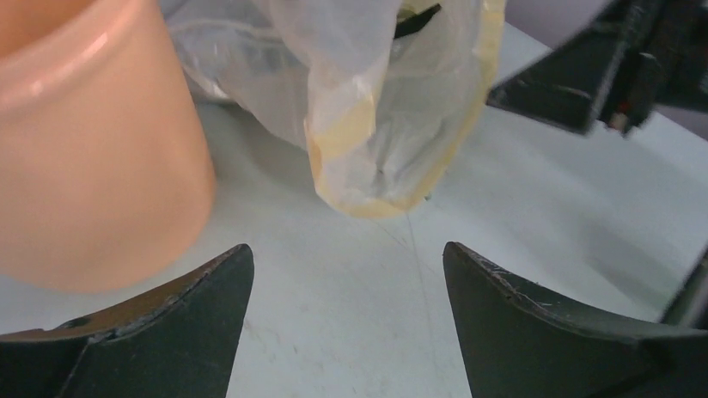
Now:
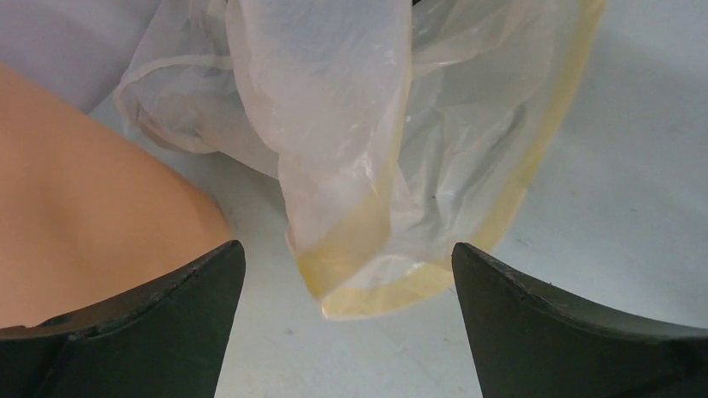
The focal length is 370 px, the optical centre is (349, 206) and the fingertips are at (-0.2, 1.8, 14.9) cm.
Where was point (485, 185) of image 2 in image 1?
[416, 169]
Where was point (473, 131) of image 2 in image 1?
[413, 128]
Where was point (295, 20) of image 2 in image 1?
out of view
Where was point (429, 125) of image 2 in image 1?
[383, 121]
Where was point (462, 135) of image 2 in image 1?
[406, 130]
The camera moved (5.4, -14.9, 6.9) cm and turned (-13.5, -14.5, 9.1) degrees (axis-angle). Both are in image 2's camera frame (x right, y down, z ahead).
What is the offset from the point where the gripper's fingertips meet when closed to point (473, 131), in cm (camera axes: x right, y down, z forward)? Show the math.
In image 1: (413, 128)
Lens distortion: small
With the camera's turn undone = (413, 128) rotated by (13.5, 14.5, -9.1) degrees = (503, 0)
Shift in y = 0 - 131 = -131 px
Pixels from centre = 0 - 206 = -206 px
Depth = (focal length · move down - pixels from centre · move ahead) / shift = (370 · (-14.9) - (-206) · 6.9) / (-131) = (-5513 - (-1421.4)) / (-131) = -4091.6 / (-131) = 31.2 cm
Right of the camera = (x - centre x) · depth / focal length = (473 - 349) · 31.2 / 370 = 10.5 cm
Down from the camera = (y - centre y) · depth / focal length = (131 - 206) · 31.2 / 370 = -6.3 cm
Offset = (right, down, depth) - fingertips = (10.5, -6.3, 31.2) - (-0.2, 1.8, 14.9) = (10.7, -8.1, 16.3) cm
Would closing now pinch that exact spot? no
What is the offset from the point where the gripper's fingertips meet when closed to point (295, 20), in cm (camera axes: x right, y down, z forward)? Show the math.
In image 1: out of view, so can't triangulate
Depth ≈ 18.3 cm
Right of the camera = (x - centre x) · depth / focal length = (295 - 349) · 18.3 / 370 = -2.7 cm
Down from the camera = (y - centre y) · depth / focal length = (20 - 206) · 18.3 / 370 = -9.2 cm
Offset = (right, down, depth) - fingertips = (-2.7, -9.2, 18.3) - (-0.2, 1.8, 14.9) = (-2.5, -11.0, 3.4) cm
Would closing now pinch that exact spot? no
